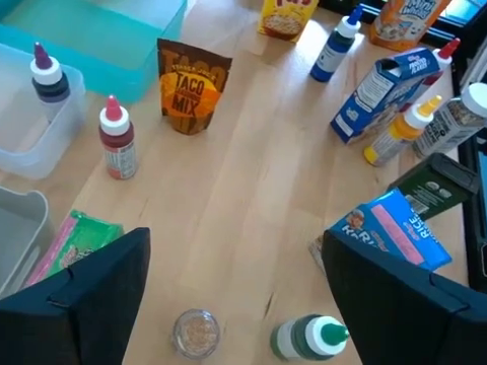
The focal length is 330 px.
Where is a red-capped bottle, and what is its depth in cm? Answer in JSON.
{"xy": [116, 143], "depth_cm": 32.7}
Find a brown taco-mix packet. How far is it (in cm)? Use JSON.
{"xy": [193, 85], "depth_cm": 37.1}
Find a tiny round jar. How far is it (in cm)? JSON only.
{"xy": [197, 330], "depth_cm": 27.1}
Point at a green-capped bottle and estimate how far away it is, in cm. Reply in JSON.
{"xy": [308, 340], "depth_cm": 25.3}
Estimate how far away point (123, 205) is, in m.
0.38
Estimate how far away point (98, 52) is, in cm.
48.0
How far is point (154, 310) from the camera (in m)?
0.33
